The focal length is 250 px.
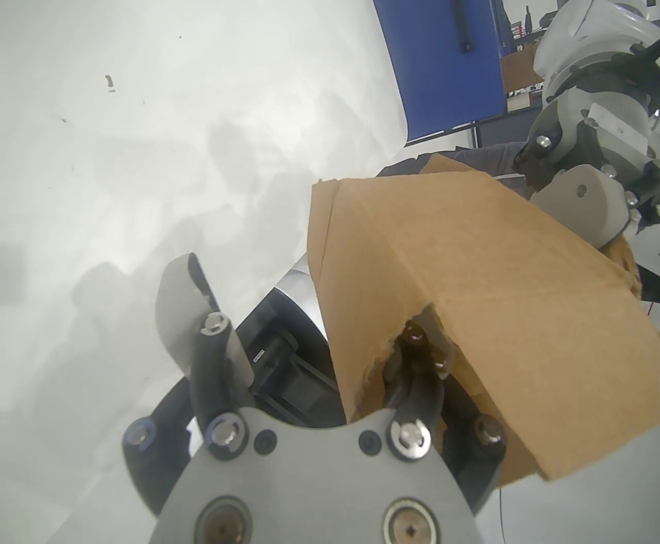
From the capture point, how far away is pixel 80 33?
14.3cm

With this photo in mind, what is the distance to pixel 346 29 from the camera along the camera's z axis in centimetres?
36.9

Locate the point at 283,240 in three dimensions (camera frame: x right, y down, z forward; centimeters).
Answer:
(-4.2, -3.6, 28.4)

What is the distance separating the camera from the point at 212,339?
0.084 m

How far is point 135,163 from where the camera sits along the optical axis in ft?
0.576

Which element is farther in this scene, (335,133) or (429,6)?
(429,6)

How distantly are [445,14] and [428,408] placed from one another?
2.225ft

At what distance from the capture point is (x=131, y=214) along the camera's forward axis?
0.175m

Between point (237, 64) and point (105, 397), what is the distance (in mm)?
310

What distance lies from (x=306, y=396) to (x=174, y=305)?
2.486 ft

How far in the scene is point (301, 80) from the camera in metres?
0.299

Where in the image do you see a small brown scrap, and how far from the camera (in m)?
[109, 82], 0.160 m

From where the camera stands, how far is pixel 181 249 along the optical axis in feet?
0.660

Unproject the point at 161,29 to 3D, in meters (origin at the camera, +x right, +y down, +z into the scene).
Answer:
(-0.129, -0.197, 0.182)

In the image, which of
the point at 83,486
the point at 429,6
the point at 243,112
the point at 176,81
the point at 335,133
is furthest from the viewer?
the point at 429,6

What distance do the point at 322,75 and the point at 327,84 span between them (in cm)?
1.3

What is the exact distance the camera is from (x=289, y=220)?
28.9 centimetres

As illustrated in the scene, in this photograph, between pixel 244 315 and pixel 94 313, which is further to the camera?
pixel 244 315
